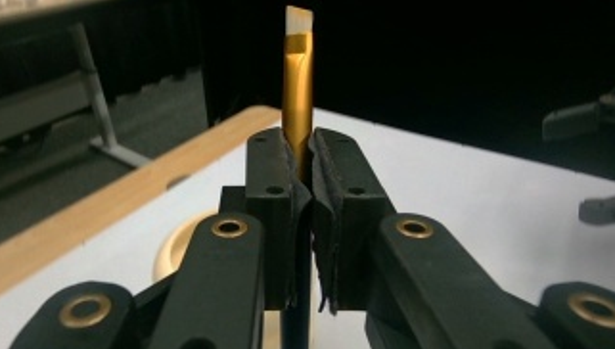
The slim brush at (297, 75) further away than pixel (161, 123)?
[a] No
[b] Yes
a
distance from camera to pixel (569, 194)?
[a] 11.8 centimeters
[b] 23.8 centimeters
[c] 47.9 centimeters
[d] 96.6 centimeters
c
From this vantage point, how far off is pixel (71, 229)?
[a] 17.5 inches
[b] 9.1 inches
a
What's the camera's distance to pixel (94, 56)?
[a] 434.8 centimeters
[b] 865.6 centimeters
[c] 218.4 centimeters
c
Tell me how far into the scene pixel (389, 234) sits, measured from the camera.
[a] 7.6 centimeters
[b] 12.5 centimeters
a
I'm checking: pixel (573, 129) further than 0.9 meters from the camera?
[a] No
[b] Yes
a
